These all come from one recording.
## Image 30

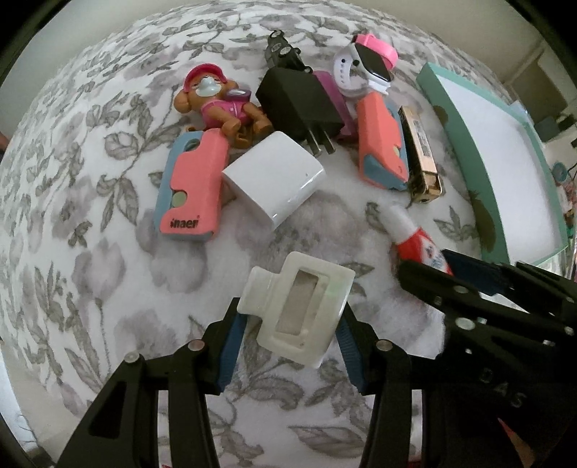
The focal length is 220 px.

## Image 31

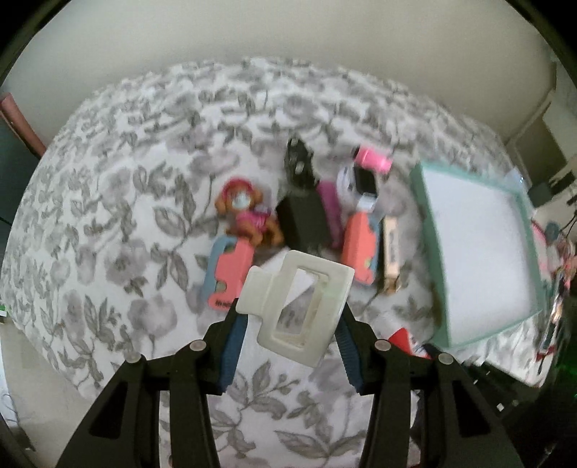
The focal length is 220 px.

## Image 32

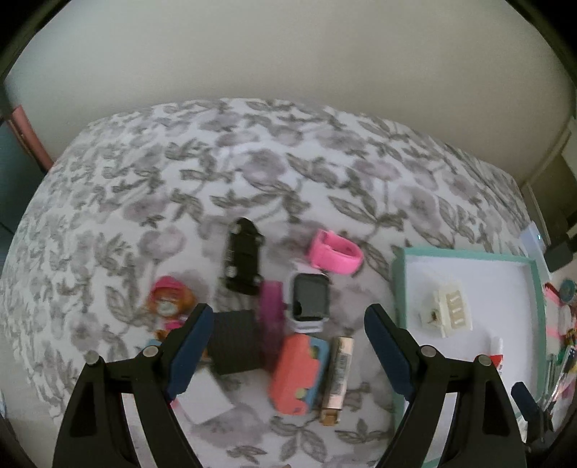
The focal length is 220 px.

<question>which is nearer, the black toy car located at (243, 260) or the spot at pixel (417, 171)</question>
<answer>the black toy car located at (243, 260)</answer>
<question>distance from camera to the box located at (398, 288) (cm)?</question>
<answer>19.3cm</answer>
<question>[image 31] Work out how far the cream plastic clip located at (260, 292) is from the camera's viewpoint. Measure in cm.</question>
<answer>10.4cm</answer>
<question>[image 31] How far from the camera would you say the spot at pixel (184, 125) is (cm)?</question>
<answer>28.2cm</answer>
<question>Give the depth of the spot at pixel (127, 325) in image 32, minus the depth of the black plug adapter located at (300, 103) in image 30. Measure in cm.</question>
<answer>7.7cm</answer>
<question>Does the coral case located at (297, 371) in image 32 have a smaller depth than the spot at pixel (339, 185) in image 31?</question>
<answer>yes</answer>
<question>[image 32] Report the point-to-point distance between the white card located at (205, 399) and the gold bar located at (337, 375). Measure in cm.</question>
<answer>11.1cm</answer>
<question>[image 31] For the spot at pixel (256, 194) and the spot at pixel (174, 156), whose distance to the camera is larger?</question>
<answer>the spot at pixel (174, 156)</answer>
